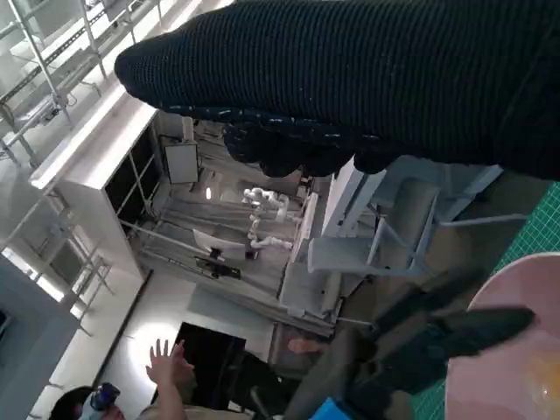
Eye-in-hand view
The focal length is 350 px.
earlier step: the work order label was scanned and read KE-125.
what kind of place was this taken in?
it looks like an indoor lab or workshop with white robot arms and metal framing around.

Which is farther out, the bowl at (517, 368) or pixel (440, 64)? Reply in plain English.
My answer is the bowl at (517, 368).

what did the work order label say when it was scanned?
it read KE-125

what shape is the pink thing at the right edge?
it's round, with a curved rim that's partly cut off by the edge of the picture.

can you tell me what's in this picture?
a tilted view of a lab with black gripper fingers up close, a pink dish on a green gridded surface, white robot arms in the background and a raised hand near the bottom left.

